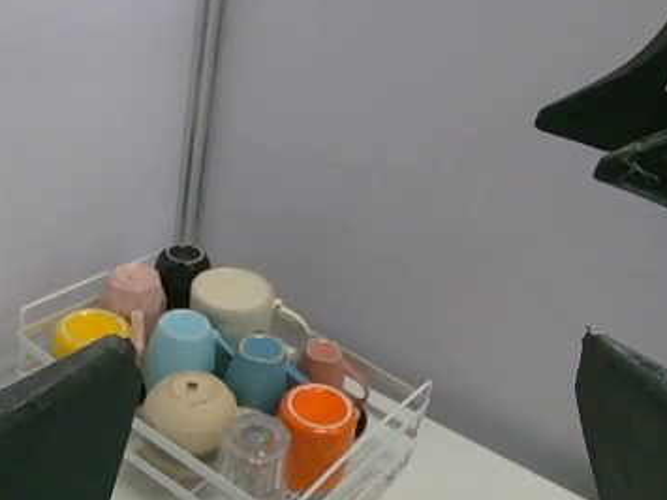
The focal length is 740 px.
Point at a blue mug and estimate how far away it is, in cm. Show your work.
Pixel: (183, 343)
Edges: (148, 352), (219, 335)
Span in pixels = √((219 − 148)² + (352 − 335)²) = 73 px
Real span ≈ 8.1 cm
Distance from the camera = focal length × real span ÷ span in pixels = 740 × 8.1 ÷ 73 = 82.1 cm
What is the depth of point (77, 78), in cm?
84.8
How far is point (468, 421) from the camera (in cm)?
102.1
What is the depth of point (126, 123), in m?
0.951
